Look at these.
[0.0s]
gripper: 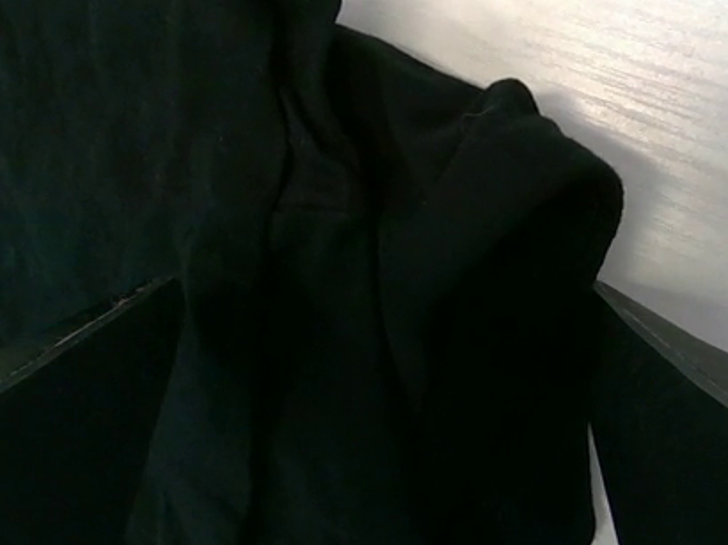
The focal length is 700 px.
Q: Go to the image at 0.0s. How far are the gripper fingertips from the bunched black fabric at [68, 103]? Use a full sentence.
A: The straight-line distance between the gripper tips and the bunched black fabric at [68, 103] is 8.4 centimetres.
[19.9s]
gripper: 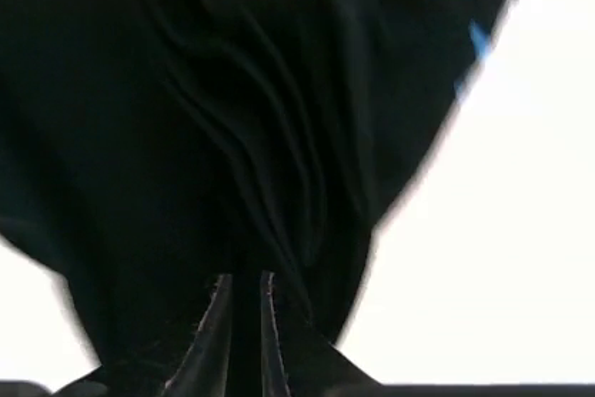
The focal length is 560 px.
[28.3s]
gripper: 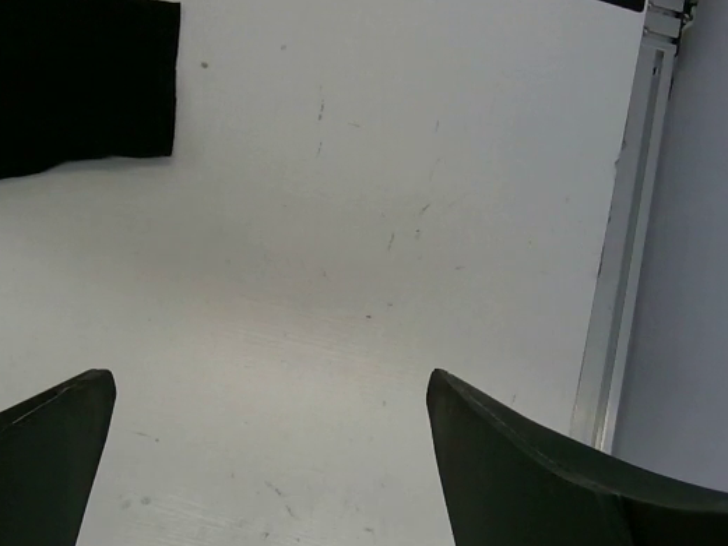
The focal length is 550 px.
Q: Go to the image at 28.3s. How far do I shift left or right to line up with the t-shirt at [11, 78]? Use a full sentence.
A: The TCP must translate sideways to align with the t-shirt at [11, 78], by 23.0 centimetres left.
